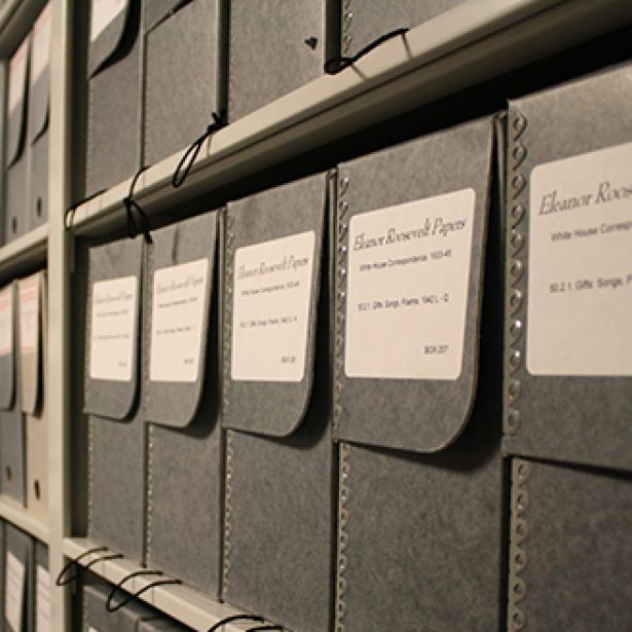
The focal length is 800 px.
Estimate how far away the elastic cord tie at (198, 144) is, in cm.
78.5
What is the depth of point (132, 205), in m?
0.93
